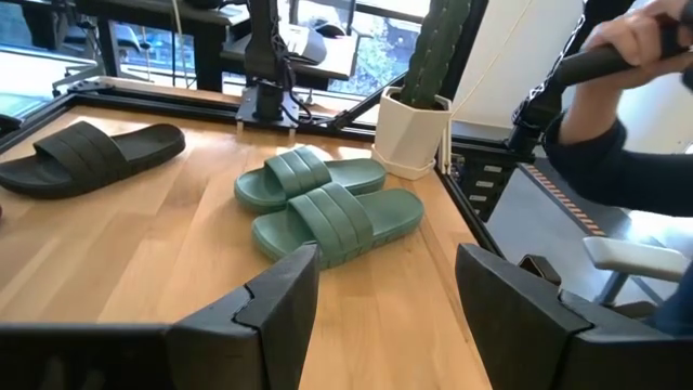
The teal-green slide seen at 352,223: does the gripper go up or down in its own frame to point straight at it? down
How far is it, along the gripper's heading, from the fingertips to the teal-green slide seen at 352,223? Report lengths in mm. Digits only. 297
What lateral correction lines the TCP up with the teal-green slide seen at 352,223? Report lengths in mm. left by 8
